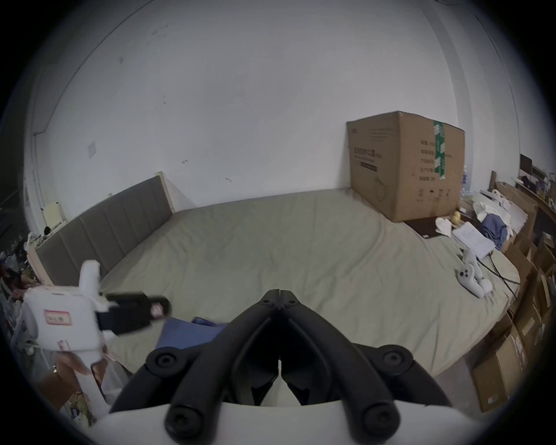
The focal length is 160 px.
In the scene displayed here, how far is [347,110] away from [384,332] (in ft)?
4.150

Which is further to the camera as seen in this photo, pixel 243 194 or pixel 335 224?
pixel 243 194

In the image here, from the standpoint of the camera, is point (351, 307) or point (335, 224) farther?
point (335, 224)

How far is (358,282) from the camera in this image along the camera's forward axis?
1.315ft

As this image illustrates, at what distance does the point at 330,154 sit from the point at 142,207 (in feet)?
4.562

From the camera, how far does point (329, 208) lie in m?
0.852

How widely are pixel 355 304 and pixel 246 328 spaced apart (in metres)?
0.375

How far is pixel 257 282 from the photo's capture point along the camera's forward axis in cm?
46.3

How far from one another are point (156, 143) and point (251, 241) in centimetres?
121.1

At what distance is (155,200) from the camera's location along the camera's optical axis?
3.407ft

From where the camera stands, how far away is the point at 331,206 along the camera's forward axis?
882 mm

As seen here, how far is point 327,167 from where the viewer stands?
113.5 centimetres

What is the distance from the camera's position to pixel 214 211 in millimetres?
1075

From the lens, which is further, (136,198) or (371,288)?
(136,198)

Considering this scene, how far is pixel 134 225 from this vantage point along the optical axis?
2.657 ft

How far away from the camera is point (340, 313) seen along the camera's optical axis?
1.084ft

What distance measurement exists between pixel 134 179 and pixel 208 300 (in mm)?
1515

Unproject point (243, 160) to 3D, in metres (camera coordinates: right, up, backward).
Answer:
(-0.247, 0.448, -1.119)

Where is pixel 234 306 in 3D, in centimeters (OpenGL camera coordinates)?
(-11.4, -22.0, -39.2)

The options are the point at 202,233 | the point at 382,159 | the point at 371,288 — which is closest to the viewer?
the point at 371,288

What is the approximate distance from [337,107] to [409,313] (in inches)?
48.16

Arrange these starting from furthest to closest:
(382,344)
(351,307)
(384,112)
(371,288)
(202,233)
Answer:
(384,112)
(202,233)
(371,288)
(351,307)
(382,344)

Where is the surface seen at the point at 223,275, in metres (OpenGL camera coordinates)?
(-0.178, -0.171, -0.503)
